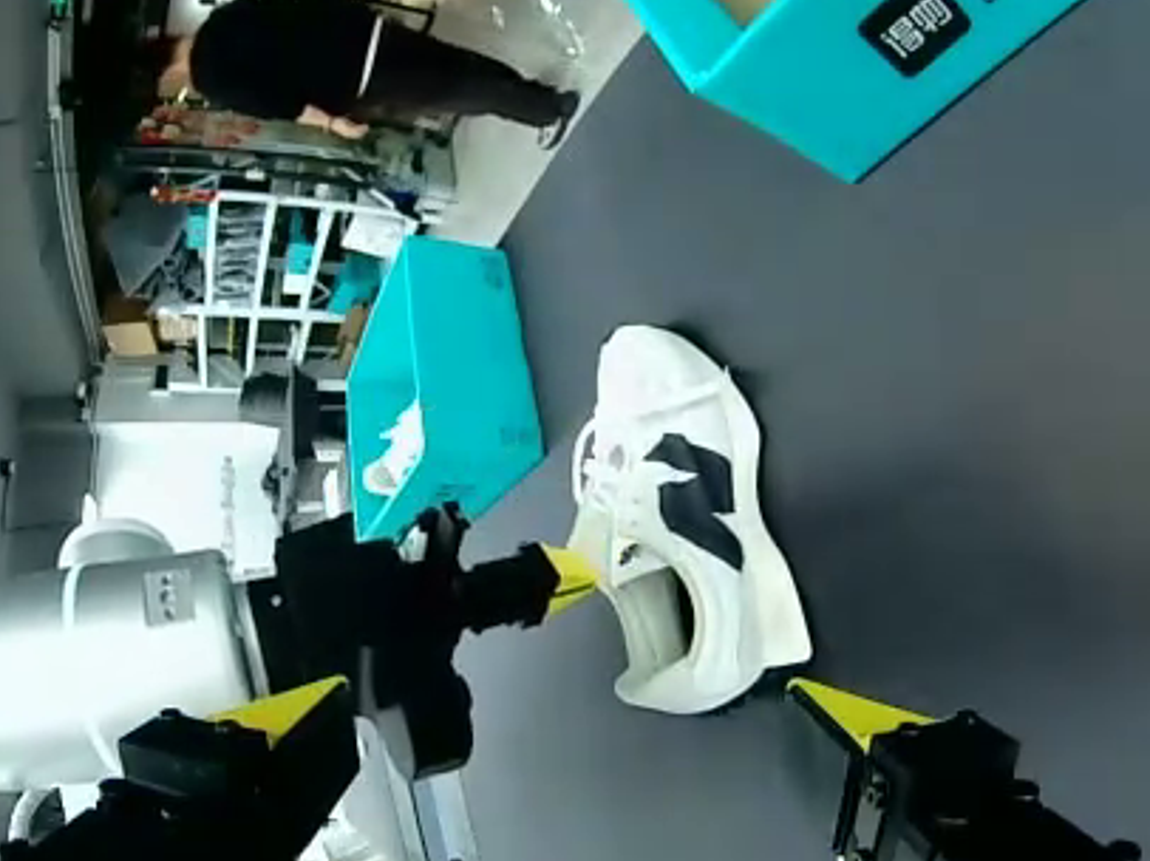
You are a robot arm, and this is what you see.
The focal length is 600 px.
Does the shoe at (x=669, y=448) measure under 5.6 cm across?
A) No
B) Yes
A)

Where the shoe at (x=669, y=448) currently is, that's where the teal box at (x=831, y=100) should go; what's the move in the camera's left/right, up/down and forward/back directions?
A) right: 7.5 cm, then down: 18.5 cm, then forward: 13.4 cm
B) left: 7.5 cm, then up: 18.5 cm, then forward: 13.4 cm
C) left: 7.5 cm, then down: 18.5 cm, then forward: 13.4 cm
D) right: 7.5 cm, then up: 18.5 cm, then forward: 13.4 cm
C)

